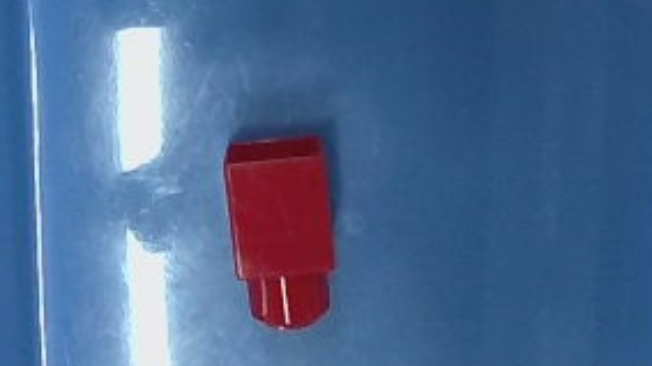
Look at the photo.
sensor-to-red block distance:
12.4 inches.
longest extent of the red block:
2.3 inches.
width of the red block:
1.2 inches.
